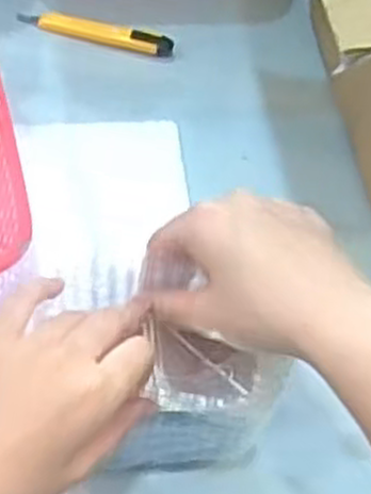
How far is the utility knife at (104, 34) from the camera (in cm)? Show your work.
Opposite edges: (18, 14), (173, 50)
Real size across the view ≈ 14.6 cm
Apparent size = √((173 - 18)² + (50 - 14)²) = 159 px
Focal length ≈ 840 px
Depth = focal length × real size / apparent size = 840 × 14.6 / 159 = 77.1 cm
